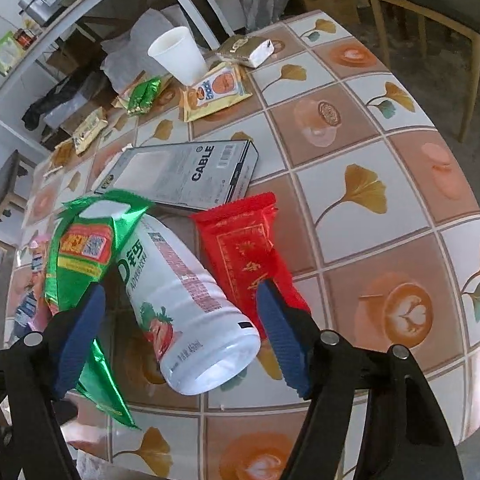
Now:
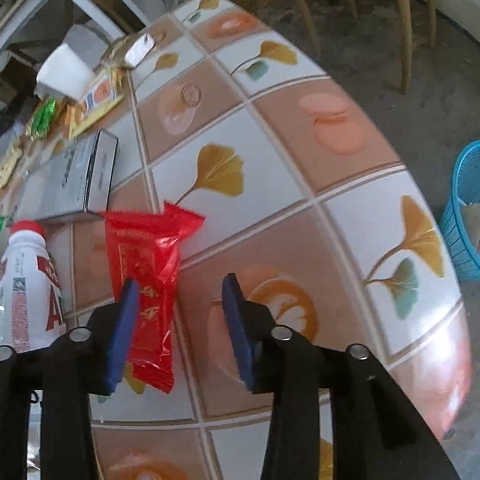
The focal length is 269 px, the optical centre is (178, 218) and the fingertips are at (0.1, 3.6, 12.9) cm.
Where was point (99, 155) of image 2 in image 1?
[246, 159]
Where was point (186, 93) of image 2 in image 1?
[323, 110]
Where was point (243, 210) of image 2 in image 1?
[386, 226]
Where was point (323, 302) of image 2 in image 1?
[437, 304]
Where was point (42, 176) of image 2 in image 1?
[157, 159]
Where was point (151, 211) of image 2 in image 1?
[300, 210]
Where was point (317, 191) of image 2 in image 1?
[436, 222]
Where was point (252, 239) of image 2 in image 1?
[393, 250]
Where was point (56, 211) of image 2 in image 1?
[183, 203]
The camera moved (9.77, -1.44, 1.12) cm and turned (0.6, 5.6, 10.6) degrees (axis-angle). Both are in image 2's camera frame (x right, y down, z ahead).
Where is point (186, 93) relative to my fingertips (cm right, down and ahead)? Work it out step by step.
In image 1: (323, 110)
Lens distortion: too large to triangulate
Depth by eye ~ 23.7 cm
Right of the camera ~ 0.8 cm
Down from the camera ~ -12.0 cm
From the fingertips = (right, down, depth) - fingertips = (0.8, -12.0, 23.7) - (0.1, 3.6, 12.9) = (0.7, -15.6, 10.8) cm
Would the fingertips close on that exact spot? no
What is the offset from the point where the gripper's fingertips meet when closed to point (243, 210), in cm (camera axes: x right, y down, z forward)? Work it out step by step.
In image 1: (386, 226)
Lens distortion: too large to triangulate
Depth by eye ~ 15.8 cm
Right of the camera ~ 4.0 cm
Down from the camera ~ -0.5 cm
From the fingertips = (right, down, depth) - fingertips = (4.0, -0.5, 15.8) - (0.1, 3.6, 12.9) = (3.9, -4.1, 2.9) cm
Would the fingertips close on that exact spot? no
